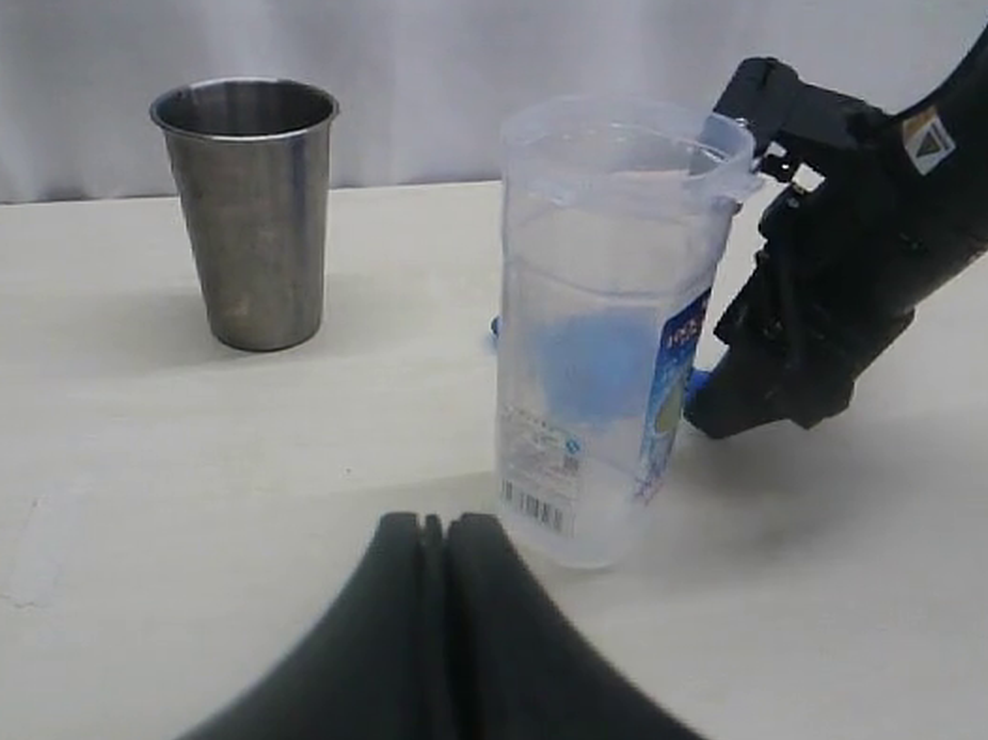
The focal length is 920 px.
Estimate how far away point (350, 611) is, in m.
0.088
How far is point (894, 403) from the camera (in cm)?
47.1
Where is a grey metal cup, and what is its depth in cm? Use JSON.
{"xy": [275, 194], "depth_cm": 43.5}
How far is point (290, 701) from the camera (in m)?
0.071
